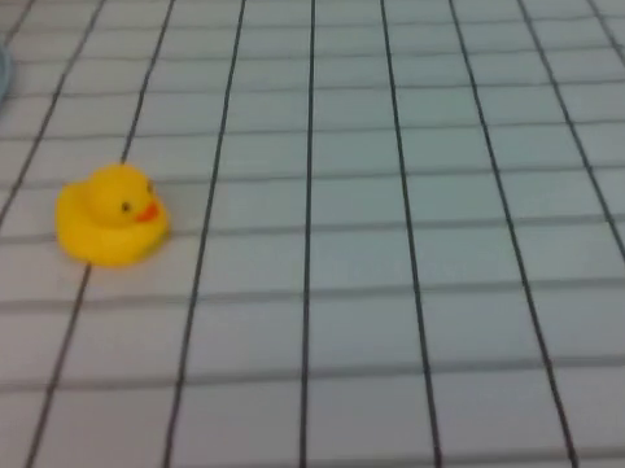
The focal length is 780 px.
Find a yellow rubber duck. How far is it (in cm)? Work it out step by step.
Position in the image: (110, 215)
Endpoints: (60, 245), (157, 196)
Span in the image = √((157 - 60)² + (245 - 196)²) = 109 px
Real span ≈ 3.9 cm
Depth = focal length × real span / span in the image = 780 × 3.9 / 109 = 27.9 cm
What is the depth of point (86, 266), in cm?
29.1
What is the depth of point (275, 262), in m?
0.29
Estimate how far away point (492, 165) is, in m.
0.34
